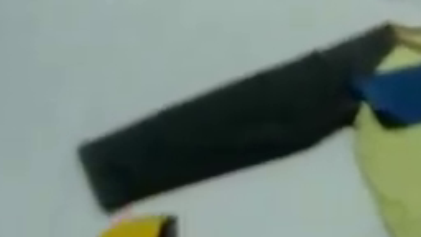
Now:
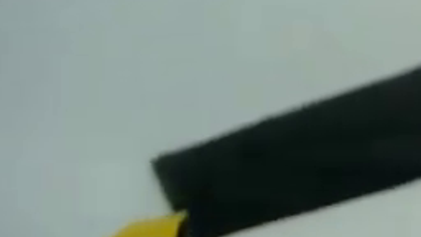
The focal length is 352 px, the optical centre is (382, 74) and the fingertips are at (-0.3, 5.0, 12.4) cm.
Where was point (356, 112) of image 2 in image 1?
[248, 96]
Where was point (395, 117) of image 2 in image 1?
[284, 98]
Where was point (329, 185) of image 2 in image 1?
[219, 159]
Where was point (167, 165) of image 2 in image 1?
[89, 151]
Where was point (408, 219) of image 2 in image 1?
[293, 191]
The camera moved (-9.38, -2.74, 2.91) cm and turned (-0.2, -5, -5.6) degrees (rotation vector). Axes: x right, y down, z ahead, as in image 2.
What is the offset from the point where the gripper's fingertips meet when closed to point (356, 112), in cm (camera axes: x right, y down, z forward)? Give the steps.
Match in image 1: (248, 96)
Lens distortion: too large to triangulate
Depth ≈ 35.7 cm
Right of the camera = (x - centre x) × depth / focal length = (356 - 382) × 35.7 / 352 = -2.6 cm
Down from the camera = (y - centre y) × depth / focal length = (112 - 74) × 35.7 / 352 = 3.9 cm
From the fingertips = (right, down, depth) - fingertips = (-2.6, 3.9, 35.7) - (-0.3, 5.0, 12.4) = (-2.3, -1.1, 23.3) cm
Is that point where the fingertips would close? no
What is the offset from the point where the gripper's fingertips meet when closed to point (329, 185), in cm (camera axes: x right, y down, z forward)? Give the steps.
Match in image 1: (219, 159)
Lens distortion: too large to triangulate
Depth ≈ 28.8 cm
Right of the camera ≈ -4.5 cm
Down from the camera ≈ 9.5 cm
From the fingertips = (right, down, depth) - fingertips = (-4.5, 9.5, 28.8) - (-0.3, 5.0, 12.4) = (-4.2, 4.5, 16.4) cm
Is that point where the fingertips would close? no
